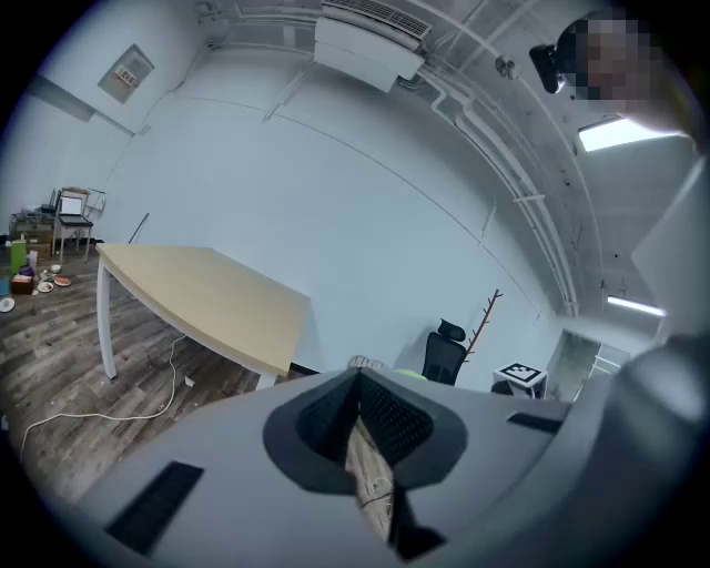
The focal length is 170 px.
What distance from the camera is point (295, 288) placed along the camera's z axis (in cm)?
135.6

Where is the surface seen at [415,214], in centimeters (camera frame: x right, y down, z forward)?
(55.2, -64.3, 142.7)

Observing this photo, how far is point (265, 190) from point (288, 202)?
22.8 centimetres

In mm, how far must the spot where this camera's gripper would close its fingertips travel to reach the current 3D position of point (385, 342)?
1613

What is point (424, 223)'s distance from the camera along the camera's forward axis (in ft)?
4.786

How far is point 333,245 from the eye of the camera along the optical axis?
134.9 cm

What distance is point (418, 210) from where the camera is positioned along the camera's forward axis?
4.676 ft

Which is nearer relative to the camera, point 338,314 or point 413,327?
point 338,314

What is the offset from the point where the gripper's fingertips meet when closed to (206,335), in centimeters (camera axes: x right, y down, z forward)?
(-43.6, 9.4, 26.8)

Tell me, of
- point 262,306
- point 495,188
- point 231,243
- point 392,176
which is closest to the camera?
point 262,306

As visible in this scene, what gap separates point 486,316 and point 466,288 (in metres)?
0.379

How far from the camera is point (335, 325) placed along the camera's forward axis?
1.480m

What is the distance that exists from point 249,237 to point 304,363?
1237 mm

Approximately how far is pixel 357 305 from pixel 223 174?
1.659 m

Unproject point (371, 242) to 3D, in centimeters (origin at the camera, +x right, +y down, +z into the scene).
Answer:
(13.3, -35.9, 140.0)

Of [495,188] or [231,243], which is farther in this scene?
[495,188]

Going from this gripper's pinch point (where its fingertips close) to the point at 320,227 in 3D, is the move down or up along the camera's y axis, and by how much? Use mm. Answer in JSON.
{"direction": "up", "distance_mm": 512}

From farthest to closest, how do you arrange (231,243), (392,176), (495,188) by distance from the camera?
1. (495,188)
2. (392,176)
3. (231,243)

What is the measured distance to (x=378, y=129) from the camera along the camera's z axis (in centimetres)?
121.4

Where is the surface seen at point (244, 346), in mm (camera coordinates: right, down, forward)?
(-336, 189, 436)

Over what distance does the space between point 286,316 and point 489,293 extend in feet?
7.445

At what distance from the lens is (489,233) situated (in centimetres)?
162.5

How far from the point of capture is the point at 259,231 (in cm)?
121.4

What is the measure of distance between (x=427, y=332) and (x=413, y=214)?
1.214 meters

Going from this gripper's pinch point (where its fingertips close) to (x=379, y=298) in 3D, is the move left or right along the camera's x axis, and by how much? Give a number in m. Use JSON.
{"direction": "right", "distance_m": 0.215}

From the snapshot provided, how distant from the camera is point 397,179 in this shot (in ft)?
4.387

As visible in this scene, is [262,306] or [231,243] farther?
[231,243]
